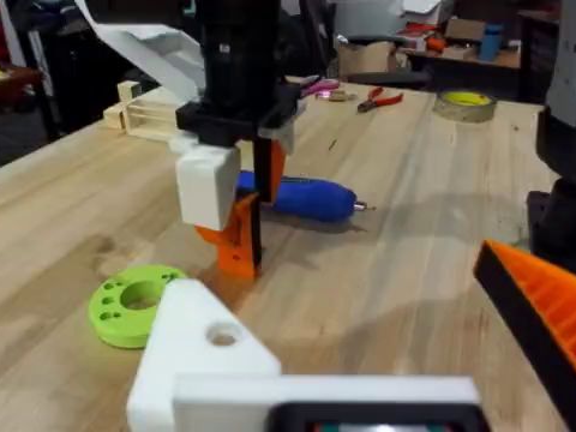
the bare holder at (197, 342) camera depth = 13 cm
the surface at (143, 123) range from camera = 73 cm
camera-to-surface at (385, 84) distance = 116 cm
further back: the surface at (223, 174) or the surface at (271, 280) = the surface at (271, 280)
